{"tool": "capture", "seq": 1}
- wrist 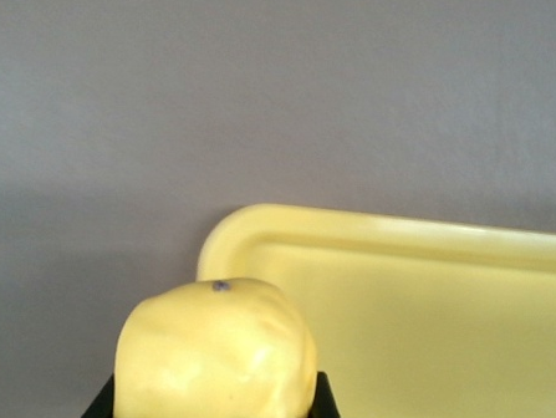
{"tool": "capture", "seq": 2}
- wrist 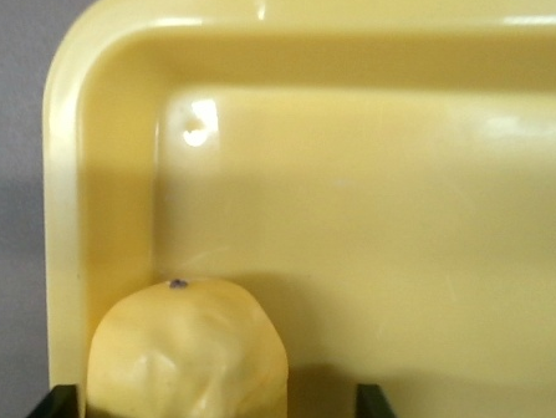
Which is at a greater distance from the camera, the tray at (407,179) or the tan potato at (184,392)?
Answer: tray
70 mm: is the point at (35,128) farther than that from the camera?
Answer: Yes.
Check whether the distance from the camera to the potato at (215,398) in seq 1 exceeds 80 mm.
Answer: Yes.
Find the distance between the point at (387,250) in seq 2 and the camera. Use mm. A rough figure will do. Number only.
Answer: 160
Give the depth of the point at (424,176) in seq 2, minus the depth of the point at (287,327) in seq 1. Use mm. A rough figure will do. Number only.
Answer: 25
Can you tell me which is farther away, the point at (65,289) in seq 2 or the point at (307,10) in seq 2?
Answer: point at (65,289) in seq 2
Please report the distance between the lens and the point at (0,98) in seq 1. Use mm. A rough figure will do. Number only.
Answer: 266
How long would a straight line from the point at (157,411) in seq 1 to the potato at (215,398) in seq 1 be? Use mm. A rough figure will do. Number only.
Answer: 16
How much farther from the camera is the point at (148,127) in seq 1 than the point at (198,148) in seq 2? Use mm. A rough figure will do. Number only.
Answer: 98
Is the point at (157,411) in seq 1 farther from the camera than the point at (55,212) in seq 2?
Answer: No.
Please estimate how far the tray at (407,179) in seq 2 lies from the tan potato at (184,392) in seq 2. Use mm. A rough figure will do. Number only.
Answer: 93
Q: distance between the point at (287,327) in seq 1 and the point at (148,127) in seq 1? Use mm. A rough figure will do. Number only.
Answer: 172
